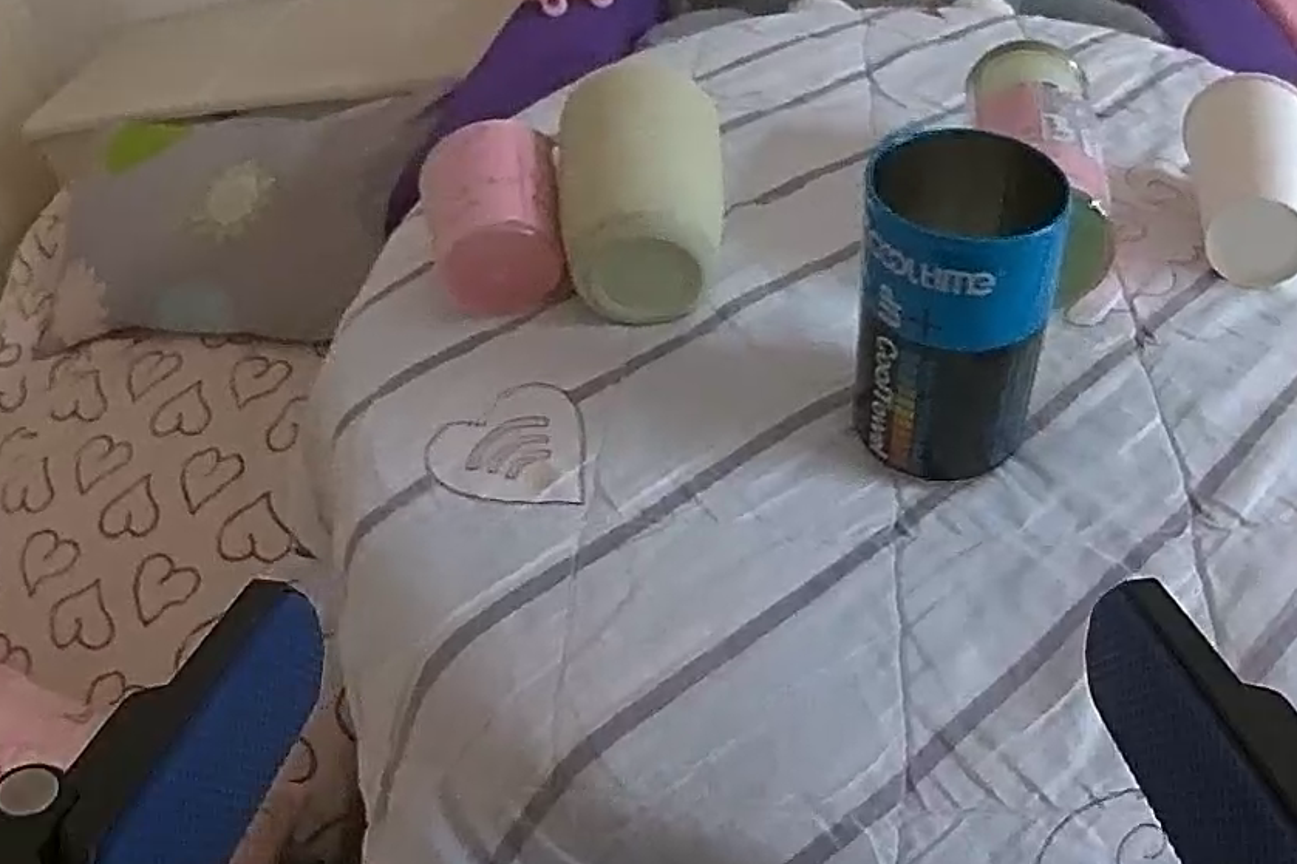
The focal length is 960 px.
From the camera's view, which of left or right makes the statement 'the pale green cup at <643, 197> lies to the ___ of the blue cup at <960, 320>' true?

left

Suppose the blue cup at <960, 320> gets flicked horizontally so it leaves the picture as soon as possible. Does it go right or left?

right

